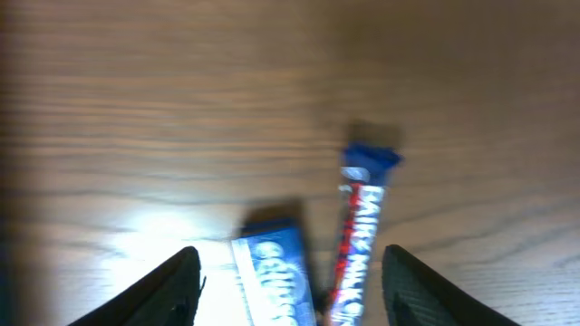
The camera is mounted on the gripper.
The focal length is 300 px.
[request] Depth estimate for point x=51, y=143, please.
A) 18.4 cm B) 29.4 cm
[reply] A) 18.4 cm
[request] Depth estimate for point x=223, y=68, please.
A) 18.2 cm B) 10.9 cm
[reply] A) 18.2 cm
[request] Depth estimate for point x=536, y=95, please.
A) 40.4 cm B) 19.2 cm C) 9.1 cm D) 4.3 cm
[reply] B) 19.2 cm
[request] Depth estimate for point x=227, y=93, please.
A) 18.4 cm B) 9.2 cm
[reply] A) 18.4 cm
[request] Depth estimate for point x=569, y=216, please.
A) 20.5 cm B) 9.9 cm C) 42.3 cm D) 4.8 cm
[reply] A) 20.5 cm
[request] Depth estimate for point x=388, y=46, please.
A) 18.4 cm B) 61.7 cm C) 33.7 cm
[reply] A) 18.4 cm
